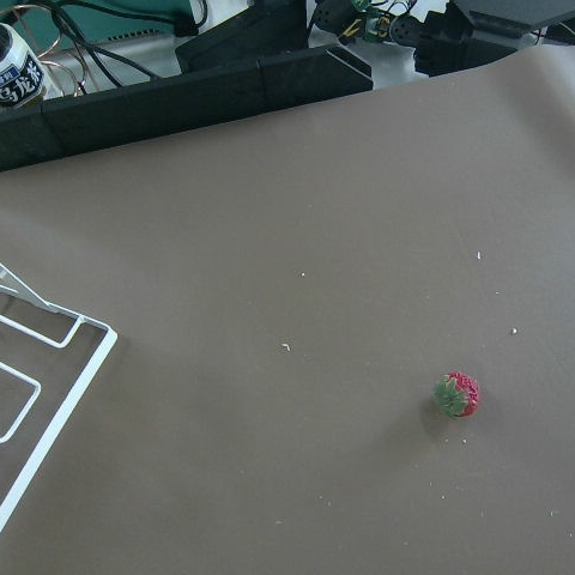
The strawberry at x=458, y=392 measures 3.2 centimeters across.
